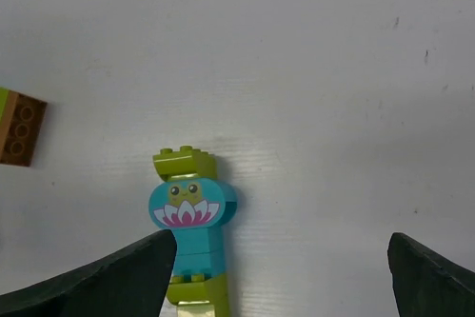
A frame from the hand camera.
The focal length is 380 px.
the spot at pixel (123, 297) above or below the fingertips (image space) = below
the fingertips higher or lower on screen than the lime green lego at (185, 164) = lower
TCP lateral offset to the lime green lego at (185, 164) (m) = left: 0.08
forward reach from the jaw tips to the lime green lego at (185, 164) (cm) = 11
